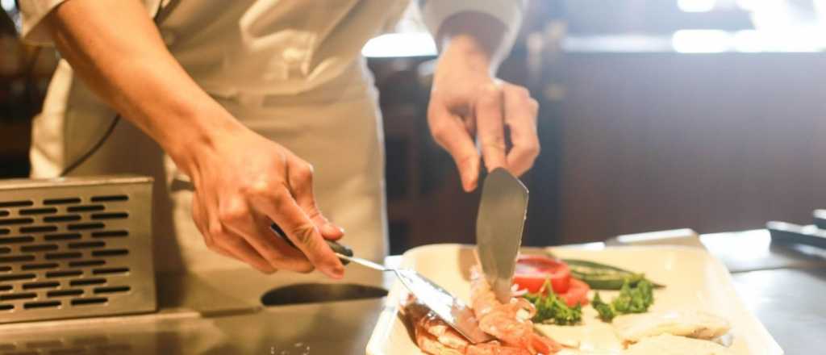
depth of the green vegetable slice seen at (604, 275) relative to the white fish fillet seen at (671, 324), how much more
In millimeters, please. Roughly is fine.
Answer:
Approximately 152 millimetres.
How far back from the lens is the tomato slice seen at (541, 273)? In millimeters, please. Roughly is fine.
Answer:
Looks like 1101 millimetres.
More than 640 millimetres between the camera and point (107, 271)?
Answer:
Yes
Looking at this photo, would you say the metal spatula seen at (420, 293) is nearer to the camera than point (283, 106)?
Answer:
Yes
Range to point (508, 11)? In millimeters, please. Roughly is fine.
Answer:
1286 millimetres, roughly.
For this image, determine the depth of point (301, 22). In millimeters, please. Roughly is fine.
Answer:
Around 1163 millimetres.
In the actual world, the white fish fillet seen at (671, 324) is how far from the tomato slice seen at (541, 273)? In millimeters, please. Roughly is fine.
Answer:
About 162 millimetres, straight-line.
